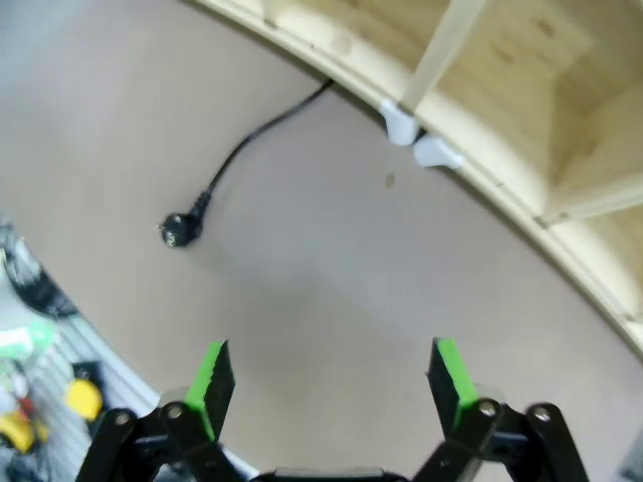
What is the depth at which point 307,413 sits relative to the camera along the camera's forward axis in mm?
375

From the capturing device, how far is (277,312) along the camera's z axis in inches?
15.19

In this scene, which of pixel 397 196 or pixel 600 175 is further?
pixel 397 196

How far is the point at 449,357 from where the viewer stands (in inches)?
4.54

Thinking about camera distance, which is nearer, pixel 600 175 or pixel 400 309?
pixel 600 175

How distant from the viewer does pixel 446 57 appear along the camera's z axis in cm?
25.1

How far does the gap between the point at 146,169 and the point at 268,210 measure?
162mm

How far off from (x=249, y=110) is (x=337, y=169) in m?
0.128

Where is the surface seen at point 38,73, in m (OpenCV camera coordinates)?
(-0.455, -0.280, 0.406)

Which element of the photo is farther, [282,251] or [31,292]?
[31,292]

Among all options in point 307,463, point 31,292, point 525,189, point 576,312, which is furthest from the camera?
point 31,292

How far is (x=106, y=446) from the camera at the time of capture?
0.074m

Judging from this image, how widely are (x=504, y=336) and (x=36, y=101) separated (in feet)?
2.409

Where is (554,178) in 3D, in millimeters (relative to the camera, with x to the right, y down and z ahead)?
(259, -78, 344)

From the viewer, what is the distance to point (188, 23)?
421 millimetres

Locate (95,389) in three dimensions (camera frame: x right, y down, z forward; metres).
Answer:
(-0.364, 0.227, 0.477)

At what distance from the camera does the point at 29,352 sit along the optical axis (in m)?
0.472

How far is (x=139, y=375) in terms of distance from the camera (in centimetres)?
37.2

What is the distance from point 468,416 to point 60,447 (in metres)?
0.714

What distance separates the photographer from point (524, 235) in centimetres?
40.4

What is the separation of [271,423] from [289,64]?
42.8 centimetres

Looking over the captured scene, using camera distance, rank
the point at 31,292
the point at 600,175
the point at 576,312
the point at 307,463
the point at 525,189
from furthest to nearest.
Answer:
the point at 31,292 → the point at 576,312 → the point at 307,463 → the point at 525,189 → the point at 600,175

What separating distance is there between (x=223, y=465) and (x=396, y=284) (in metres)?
0.338
